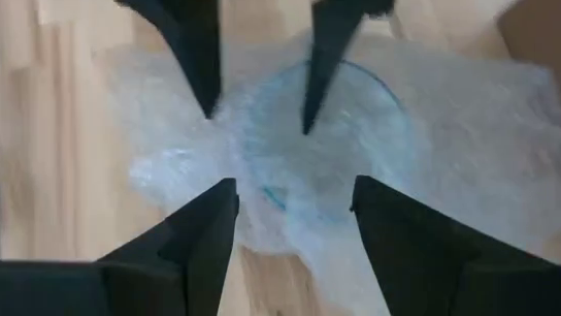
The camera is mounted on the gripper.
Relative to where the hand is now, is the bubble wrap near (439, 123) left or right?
Right.
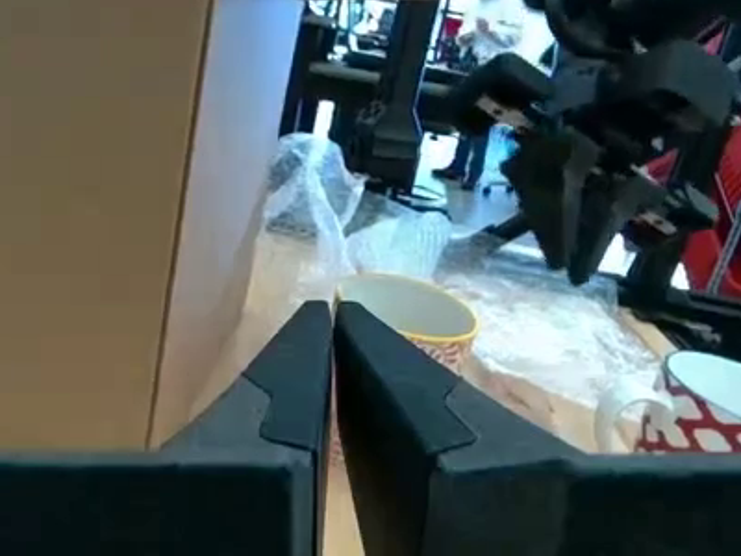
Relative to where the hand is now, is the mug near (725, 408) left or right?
Right.
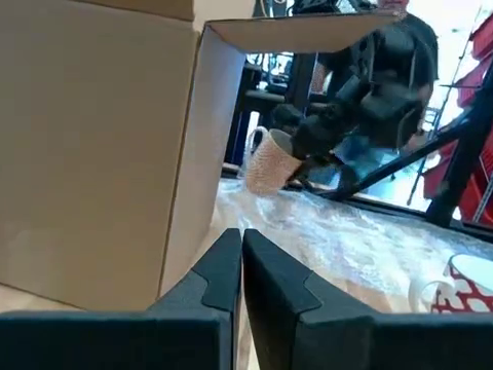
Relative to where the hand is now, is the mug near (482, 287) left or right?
Right.
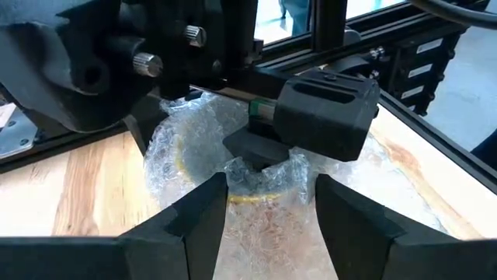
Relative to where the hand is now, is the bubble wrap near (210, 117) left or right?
Left.
